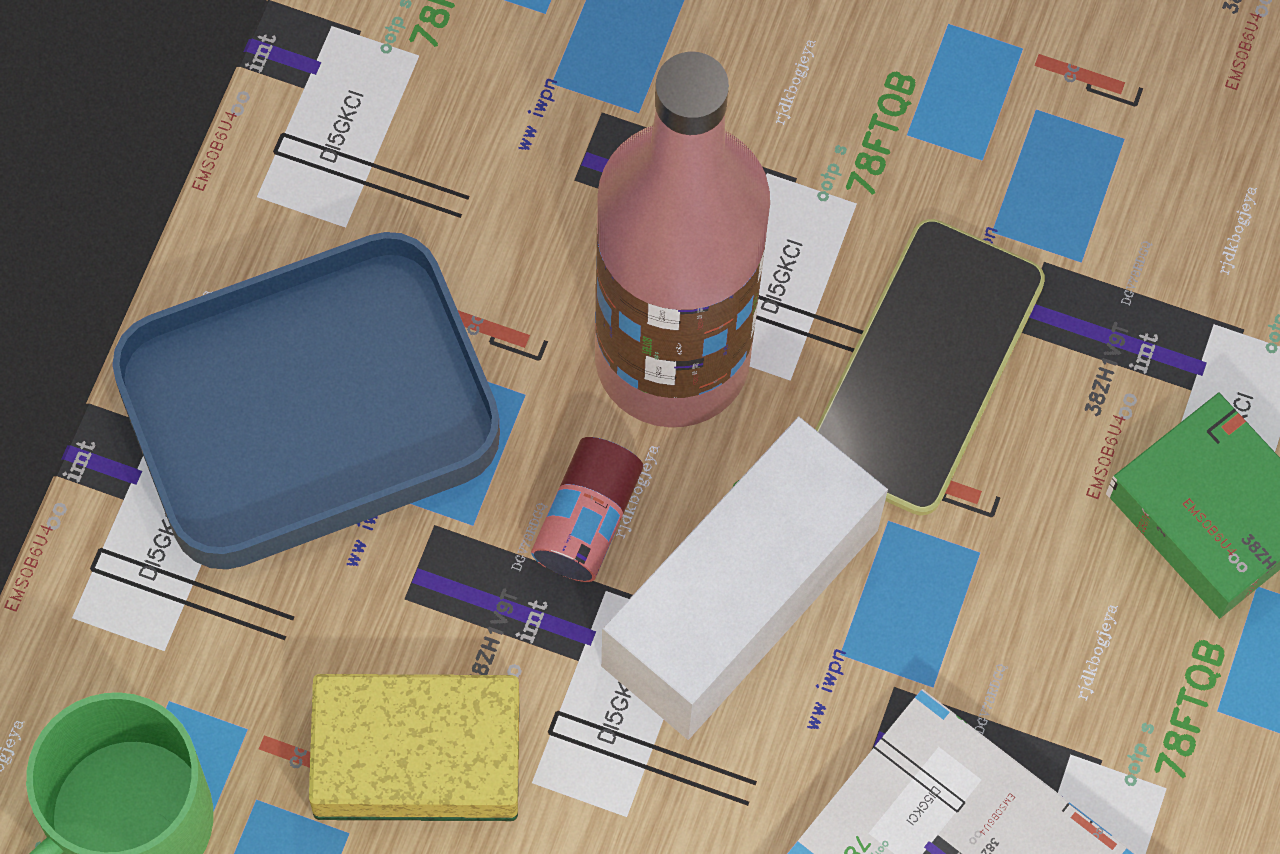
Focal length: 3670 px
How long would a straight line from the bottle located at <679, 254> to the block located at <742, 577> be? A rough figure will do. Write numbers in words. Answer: Seventeen centimetres.
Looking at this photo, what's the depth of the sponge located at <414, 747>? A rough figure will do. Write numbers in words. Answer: One hundred sixty-eight centimetres.
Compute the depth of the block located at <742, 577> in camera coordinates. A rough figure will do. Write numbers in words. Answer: One hundred sixty-eight centimetres.
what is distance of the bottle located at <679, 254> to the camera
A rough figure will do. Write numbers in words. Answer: One hundred fifty-nine centimetres.
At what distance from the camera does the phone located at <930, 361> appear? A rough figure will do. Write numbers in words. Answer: One hundred seventy-eight centimetres.
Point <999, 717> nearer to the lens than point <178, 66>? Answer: Yes.
